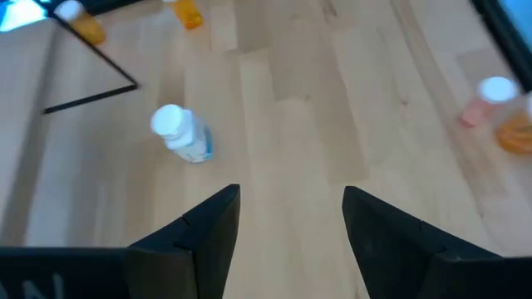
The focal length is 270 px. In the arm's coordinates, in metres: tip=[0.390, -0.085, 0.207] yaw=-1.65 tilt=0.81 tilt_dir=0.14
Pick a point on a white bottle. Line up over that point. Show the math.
White bottle: at (184, 131)
Spot straight below the gripper: (321, 247)
Offset right in the picture ≈ -0.140 m
Offset up in the picture ≈ 0.122 m
Picture right, in the arm's axes = (cos(yaw), sin(yaw)) = (cos(-1.65), sin(-1.65)) = (-0.079, -0.997)
Picture up, in the arm's axes = (-sin(yaw), cos(yaw)) = (0.997, -0.079)
Move = offset right · picture right + offset up · picture up = -0.140 · (-0.079, -0.997) + 0.122 · (0.997, -0.079) = (0.133, 0.130) m
Goal = tip + move = (0.390, -0.085) + (0.133, 0.130) = (0.523, 0.045) m
Distance to move = √(0.133² + 0.130²) = 0.186 m
Lined up before moving (within 0.02 m)? 0.186 ≥ 0.02, so no
